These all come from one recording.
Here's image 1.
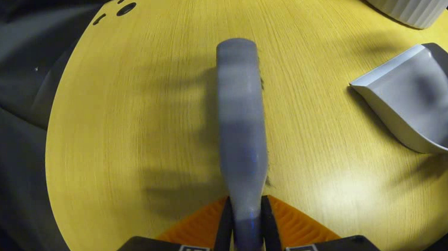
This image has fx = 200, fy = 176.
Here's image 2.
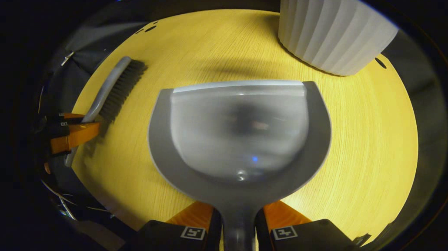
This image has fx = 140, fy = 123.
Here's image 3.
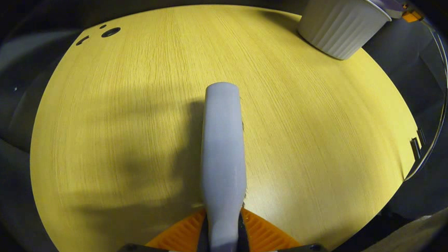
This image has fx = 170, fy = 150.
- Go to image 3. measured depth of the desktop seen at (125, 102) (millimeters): 180
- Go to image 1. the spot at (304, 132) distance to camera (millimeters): 165
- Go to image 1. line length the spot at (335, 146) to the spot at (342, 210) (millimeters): 72
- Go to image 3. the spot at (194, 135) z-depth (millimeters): 174
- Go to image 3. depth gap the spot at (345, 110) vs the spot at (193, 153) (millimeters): 55
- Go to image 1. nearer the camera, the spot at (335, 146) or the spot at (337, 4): spot at (335, 146)
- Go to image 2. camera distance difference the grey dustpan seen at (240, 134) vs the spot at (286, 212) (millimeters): 84
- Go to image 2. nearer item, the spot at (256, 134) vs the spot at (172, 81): spot at (256, 134)
